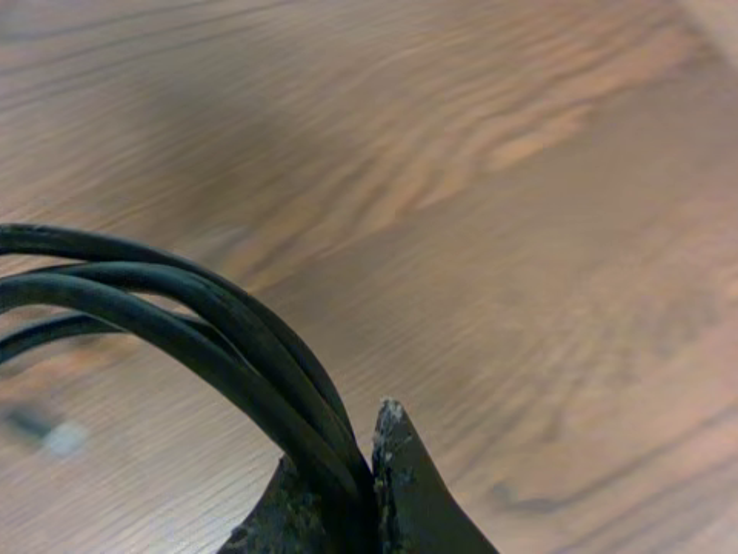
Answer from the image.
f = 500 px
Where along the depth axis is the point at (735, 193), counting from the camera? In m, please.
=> 0.431 m
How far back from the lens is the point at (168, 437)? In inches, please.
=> 11.4 in
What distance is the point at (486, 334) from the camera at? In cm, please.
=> 34.9 cm
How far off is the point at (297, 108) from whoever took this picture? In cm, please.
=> 37.5 cm
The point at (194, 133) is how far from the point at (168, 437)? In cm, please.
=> 20.9 cm
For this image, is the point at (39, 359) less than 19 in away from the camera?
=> yes
